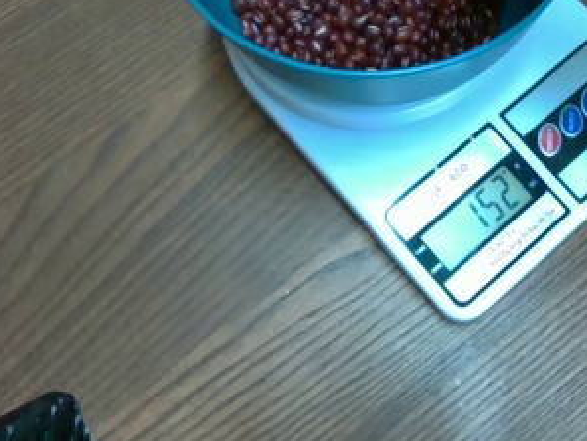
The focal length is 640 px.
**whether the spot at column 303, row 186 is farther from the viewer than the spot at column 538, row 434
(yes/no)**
yes

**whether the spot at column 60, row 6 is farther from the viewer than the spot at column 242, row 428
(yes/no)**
yes

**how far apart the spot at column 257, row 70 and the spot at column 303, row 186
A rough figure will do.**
64 millimeters

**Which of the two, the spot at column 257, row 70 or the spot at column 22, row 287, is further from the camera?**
The spot at column 22, row 287 is farther.

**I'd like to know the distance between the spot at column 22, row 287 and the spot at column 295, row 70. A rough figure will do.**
approx 184 millimeters

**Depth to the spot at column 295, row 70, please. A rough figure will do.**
Looks like 222 millimeters.

